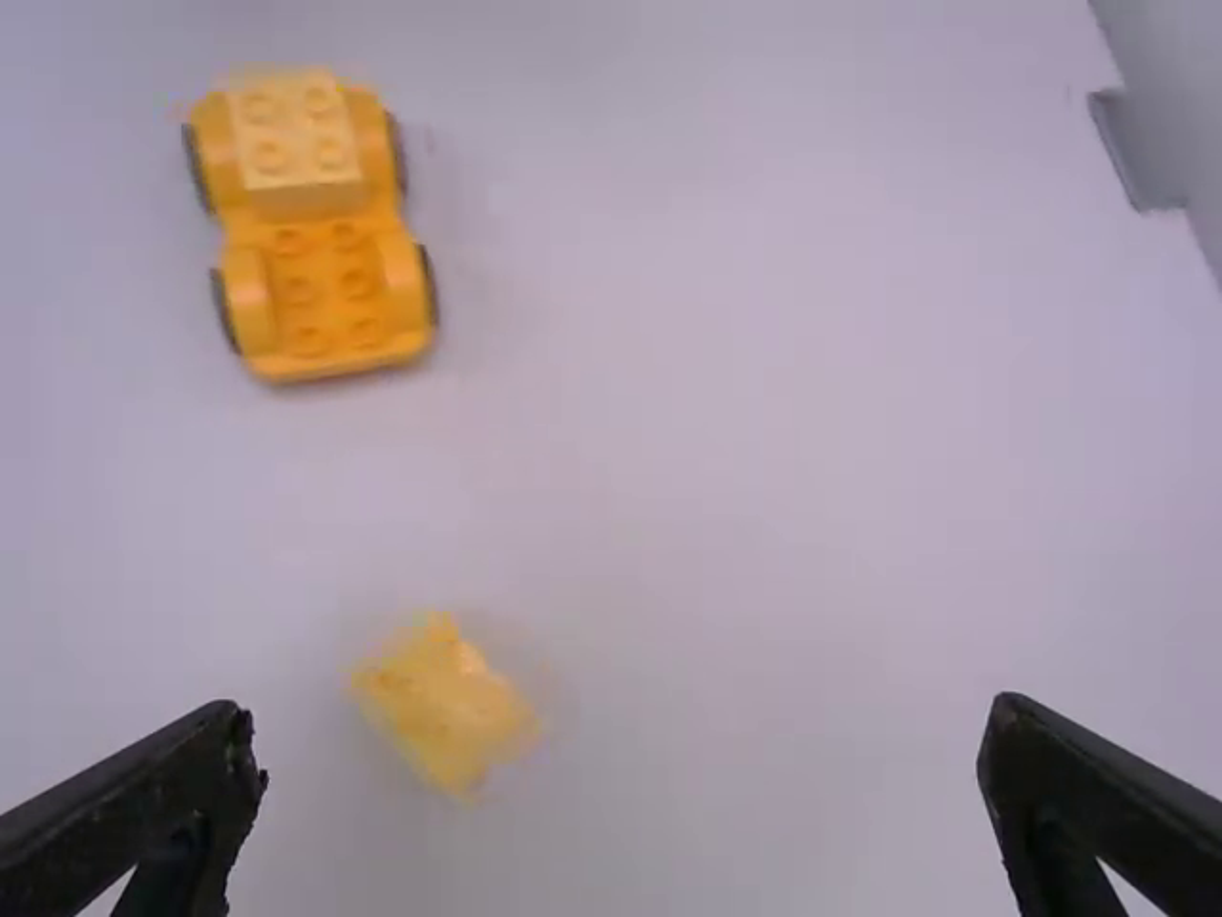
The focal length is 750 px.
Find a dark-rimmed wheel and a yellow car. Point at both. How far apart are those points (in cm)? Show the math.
Dark-rimmed wheel: pixel (188, 132), depth ≈ 21.4 cm
Yellow car: pixel (325, 277), depth ≈ 22.3 cm
Difference in the image plane ≈ 5.5 cm
Depth difference = 22.3 − 21.4 = 0.9 cm
Distance = √(difference in the image plane² + depth difference²) = √(5.5² + 0.9²) = 5.6 cm
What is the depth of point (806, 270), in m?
0.294
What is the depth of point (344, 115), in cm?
21.5
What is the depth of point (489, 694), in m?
0.211
